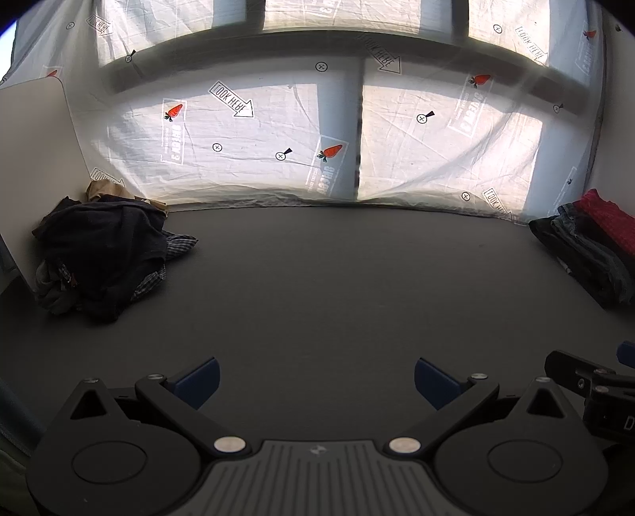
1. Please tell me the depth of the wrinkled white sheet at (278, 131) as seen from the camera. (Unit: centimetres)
Approximately 73.6 centimetres.
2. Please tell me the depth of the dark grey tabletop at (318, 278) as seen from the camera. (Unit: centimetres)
Approximately 59.0 centimetres.
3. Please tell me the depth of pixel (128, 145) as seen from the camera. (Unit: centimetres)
Approximately 73.6 centimetres.
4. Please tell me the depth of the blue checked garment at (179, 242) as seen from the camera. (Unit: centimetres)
Approximately 65.4 centimetres.
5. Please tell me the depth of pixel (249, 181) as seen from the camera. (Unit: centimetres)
Approximately 85.0 centimetres.
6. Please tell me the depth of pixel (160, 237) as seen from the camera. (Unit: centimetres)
Approximately 64.8 centimetres.
